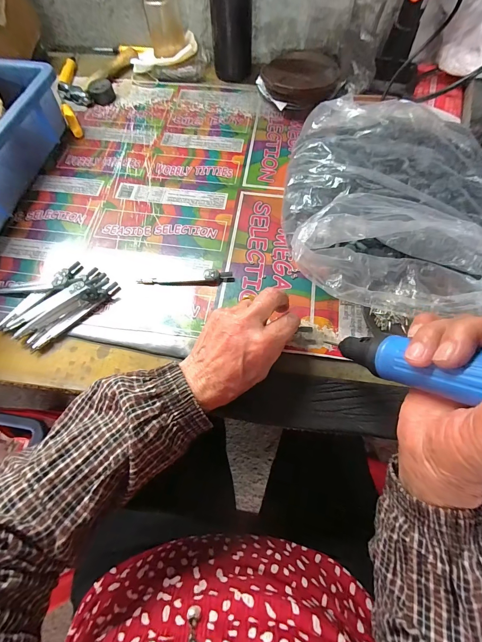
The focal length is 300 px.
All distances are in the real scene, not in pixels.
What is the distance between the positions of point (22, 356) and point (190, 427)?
0.693ft

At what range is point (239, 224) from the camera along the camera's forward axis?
0.388m

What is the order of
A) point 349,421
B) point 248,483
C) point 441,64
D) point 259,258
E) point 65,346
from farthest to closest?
point 248,483 > point 441,64 > point 259,258 > point 65,346 > point 349,421

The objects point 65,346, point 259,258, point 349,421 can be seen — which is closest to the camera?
point 349,421

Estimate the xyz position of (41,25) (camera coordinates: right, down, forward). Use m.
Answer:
(-0.355, -0.526, 0.527)

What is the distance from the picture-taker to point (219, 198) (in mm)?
407

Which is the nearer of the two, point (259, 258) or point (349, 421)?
point (349, 421)

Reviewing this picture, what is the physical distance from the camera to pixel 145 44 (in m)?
0.536

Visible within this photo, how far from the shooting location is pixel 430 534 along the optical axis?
0.192 metres

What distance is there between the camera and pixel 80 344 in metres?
0.319

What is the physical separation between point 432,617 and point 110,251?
448 millimetres

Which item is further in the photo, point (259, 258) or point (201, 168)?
point (201, 168)

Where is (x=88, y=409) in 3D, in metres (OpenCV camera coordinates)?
(-0.131, 0.077, 0.255)

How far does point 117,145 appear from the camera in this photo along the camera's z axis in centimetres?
45.2

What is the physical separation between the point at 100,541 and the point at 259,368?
364 millimetres

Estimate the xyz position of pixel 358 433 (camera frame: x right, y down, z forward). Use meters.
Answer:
(0.109, 0.105, 0.276)

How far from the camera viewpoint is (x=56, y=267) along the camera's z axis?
1.158 feet

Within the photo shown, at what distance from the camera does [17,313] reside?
330 mm

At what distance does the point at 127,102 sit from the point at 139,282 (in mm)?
358

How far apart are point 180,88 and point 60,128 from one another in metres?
0.212

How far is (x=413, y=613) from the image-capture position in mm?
209

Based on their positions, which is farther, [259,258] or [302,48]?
[302,48]

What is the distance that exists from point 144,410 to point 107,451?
46mm
